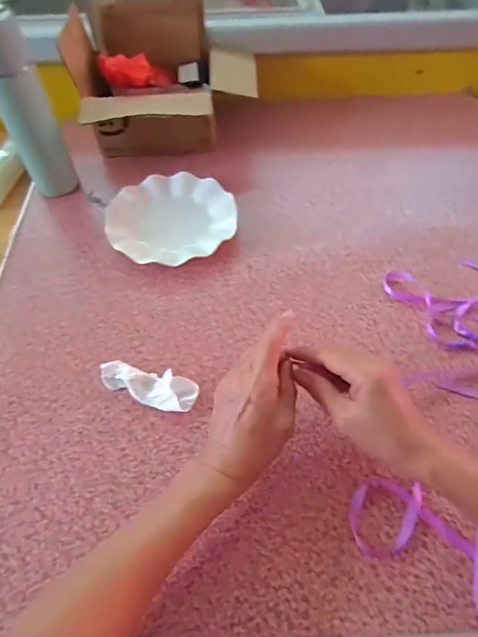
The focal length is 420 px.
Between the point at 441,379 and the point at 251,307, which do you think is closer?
the point at 441,379

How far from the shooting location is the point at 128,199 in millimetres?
618

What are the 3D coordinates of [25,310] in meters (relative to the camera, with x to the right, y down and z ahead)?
(-0.269, -0.010, 0.528)

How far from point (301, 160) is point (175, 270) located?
0.32 m

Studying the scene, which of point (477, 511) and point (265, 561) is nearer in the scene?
point (477, 511)

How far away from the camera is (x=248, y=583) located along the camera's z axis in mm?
361

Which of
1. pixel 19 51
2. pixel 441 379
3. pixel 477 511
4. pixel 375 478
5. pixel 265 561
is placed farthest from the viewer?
pixel 19 51

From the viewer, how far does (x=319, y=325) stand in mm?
514

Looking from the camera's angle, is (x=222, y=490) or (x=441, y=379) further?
(x=441, y=379)

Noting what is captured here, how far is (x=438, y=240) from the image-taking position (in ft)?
1.93

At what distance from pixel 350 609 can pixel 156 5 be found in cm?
82.1

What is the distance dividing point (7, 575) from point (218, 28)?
798 millimetres

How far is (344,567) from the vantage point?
1.209 feet

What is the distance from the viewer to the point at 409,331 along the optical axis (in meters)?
0.51

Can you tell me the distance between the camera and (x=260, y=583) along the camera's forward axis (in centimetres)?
36.1

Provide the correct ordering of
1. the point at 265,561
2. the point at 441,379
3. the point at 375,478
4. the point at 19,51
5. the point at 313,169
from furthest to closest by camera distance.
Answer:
the point at 313,169
the point at 19,51
the point at 441,379
the point at 375,478
the point at 265,561

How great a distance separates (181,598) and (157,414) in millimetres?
168

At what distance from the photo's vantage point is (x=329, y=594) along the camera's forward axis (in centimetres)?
35.7

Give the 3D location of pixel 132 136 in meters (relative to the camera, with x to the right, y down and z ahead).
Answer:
(-0.169, -0.289, 0.666)

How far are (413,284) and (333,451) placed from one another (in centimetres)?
24.5

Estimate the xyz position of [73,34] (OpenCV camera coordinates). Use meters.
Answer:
(-0.244, -0.419, 0.618)

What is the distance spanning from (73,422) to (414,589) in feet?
1.18

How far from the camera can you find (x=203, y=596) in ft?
1.17
